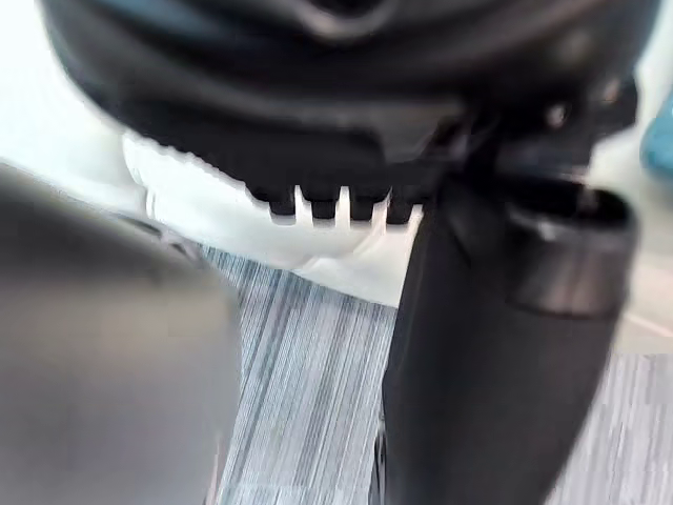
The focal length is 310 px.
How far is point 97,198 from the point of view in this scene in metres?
0.333

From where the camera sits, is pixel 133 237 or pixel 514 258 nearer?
pixel 514 258

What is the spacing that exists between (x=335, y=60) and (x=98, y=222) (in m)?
0.102

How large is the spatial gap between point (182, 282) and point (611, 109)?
15.4 centimetres

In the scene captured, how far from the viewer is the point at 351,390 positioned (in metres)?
0.700

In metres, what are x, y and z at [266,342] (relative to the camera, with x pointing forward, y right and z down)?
(0.622, -0.166, 0.146)

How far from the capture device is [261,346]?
24.36 inches

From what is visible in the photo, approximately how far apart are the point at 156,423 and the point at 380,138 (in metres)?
0.113

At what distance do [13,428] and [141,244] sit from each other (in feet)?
0.207

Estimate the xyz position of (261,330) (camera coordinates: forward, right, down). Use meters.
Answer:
(0.618, -0.175, 0.122)

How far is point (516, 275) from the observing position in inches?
1.77

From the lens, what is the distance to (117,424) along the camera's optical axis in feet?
0.290

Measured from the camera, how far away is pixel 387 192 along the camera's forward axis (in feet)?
0.206

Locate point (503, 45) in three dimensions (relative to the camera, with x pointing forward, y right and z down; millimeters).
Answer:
(40, 19, -28)

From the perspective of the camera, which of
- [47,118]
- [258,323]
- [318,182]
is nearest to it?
[318,182]

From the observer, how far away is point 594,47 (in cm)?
4.0

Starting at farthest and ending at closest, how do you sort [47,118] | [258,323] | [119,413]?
[258,323]
[47,118]
[119,413]

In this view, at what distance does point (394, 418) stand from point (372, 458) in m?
0.767

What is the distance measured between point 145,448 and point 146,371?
26mm

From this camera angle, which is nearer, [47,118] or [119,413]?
[119,413]

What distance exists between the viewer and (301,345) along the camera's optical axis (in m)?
0.651

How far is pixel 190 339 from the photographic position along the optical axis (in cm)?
13.7

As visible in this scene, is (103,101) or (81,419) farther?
(81,419)
